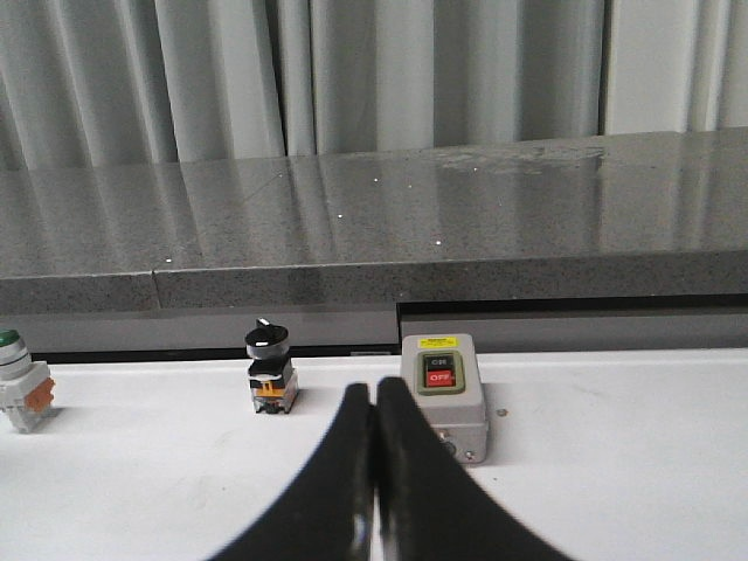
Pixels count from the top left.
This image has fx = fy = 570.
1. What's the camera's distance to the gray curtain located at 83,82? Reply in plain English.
Around 1.141 m.
